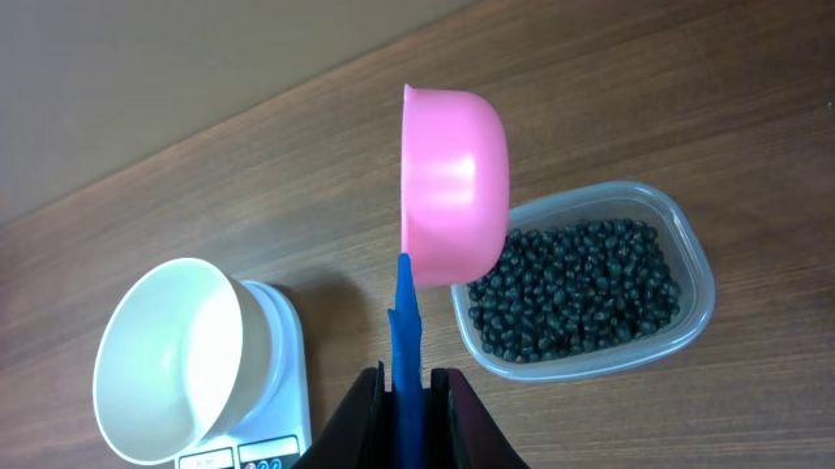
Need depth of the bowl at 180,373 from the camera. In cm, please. 42.0 cm
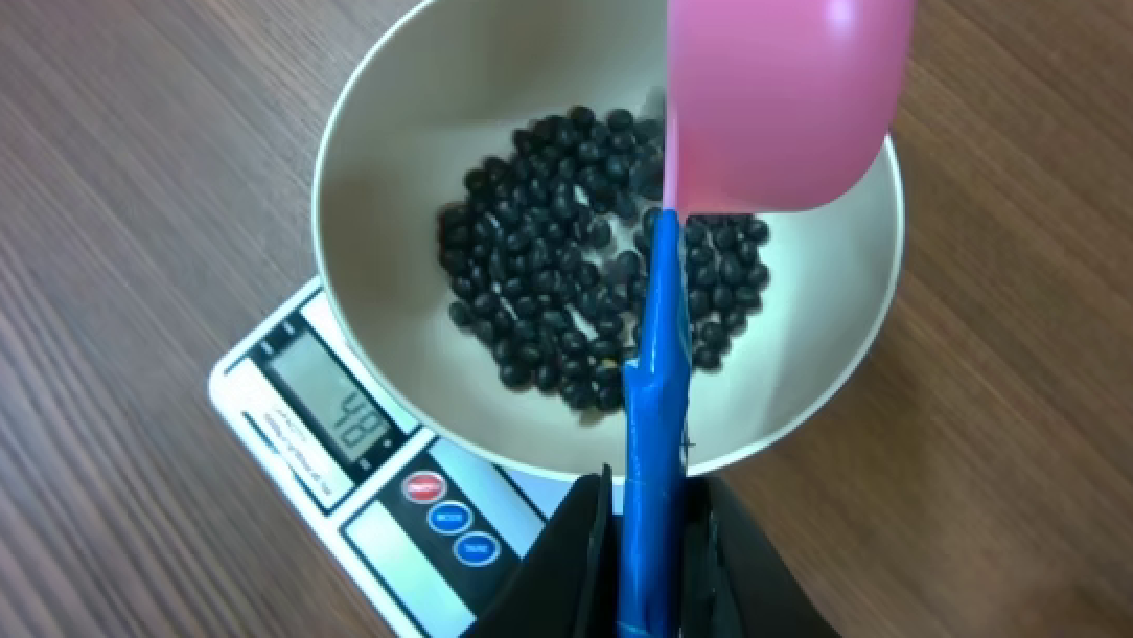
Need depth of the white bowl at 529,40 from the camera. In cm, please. 24.0 cm
